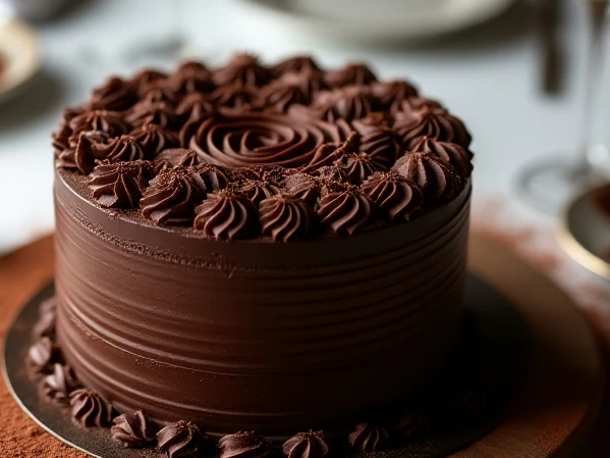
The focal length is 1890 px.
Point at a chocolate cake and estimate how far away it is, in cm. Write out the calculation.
Position in the image: (254, 258)
Opposite edges: (32, 353), (469, 174)
Size in pixels = √((469 − 32)² + (353 − 174)²) = 472 px
Real size ≈ 20.8 cm
Distance from the camera = focal length × real size ÷ size in pixels = 1890 × 20.8 ÷ 472 = 83.3 cm
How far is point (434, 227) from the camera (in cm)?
83.1
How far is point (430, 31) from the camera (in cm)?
120.4
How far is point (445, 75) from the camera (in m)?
1.19
